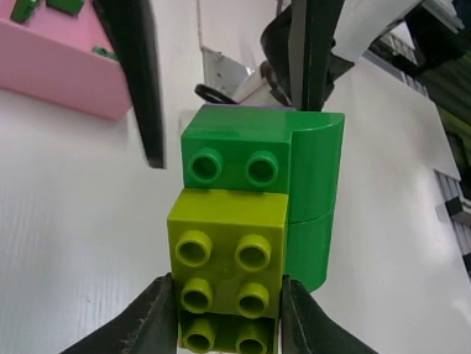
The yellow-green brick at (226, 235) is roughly 0.03m across.
